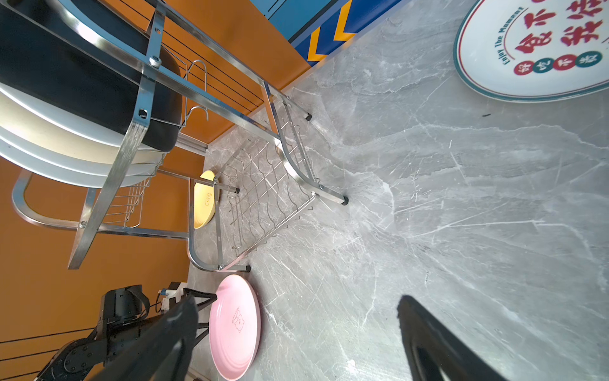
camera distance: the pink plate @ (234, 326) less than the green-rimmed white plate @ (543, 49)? No
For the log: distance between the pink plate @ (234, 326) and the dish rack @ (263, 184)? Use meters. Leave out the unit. 0.341
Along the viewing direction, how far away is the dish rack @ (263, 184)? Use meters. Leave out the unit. 0.587
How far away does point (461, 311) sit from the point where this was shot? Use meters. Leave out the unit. 0.260
